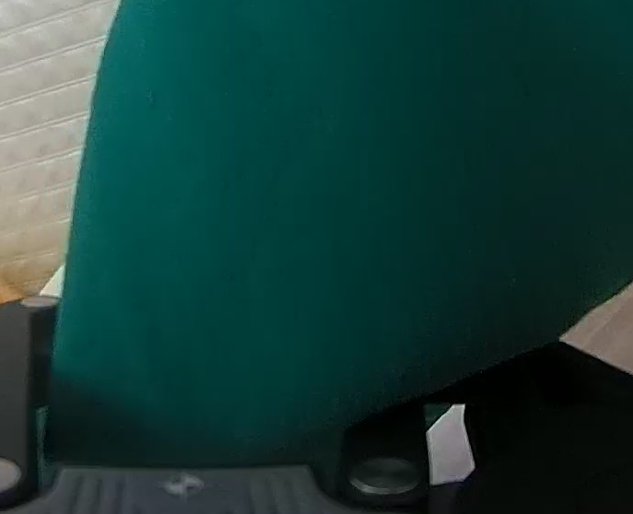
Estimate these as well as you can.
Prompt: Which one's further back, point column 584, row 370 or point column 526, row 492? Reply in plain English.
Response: I think point column 584, row 370.

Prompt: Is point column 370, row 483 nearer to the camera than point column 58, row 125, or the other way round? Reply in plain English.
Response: It's point column 370, row 483.

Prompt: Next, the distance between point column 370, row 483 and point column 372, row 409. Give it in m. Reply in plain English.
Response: I'd say 0.014 m.

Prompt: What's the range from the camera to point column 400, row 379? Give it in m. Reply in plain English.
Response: Maybe 0.077 m.

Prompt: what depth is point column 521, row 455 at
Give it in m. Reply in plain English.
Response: Somewhere near 0.066 m.

